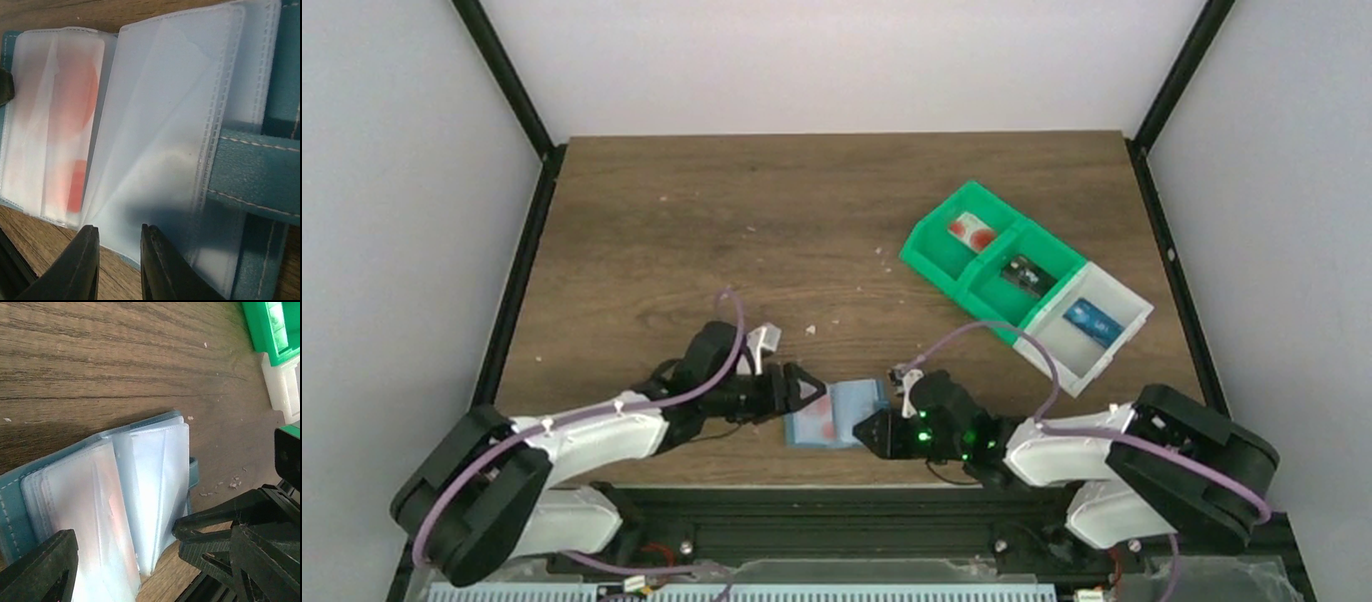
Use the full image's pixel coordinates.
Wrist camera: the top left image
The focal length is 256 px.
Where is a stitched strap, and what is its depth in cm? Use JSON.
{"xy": [261, 175], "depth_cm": 6.5}
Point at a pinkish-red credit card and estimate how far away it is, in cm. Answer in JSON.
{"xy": [75, 100], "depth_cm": 12.5}
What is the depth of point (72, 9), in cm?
16.2
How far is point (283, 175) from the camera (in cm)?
6.2
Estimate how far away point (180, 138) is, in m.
0.081
